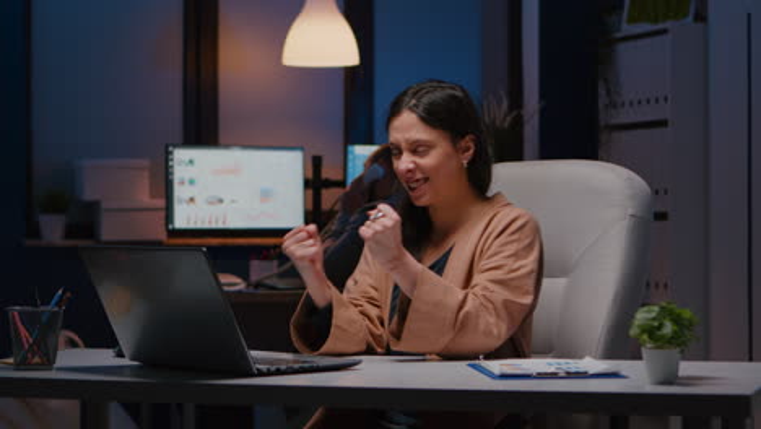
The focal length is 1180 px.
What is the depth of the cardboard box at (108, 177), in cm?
568.0
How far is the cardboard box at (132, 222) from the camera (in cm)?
565.2
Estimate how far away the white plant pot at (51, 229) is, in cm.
564.8
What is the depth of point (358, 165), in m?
5.582
